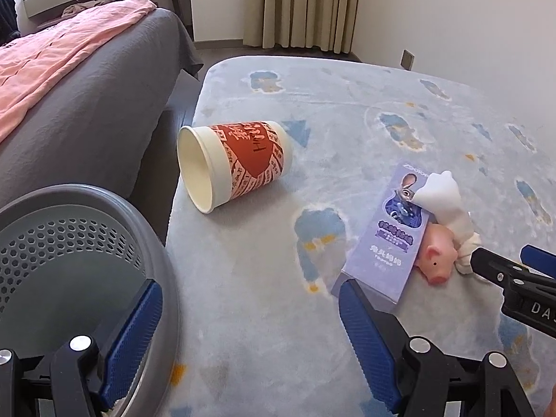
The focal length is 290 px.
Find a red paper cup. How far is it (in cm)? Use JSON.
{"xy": [234, 167], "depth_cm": 21.2}
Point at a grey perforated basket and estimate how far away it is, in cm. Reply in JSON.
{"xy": [26, 224], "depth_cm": 24.9}
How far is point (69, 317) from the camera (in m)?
0.339
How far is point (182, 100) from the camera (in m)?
1.294
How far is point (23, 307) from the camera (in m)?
0.268
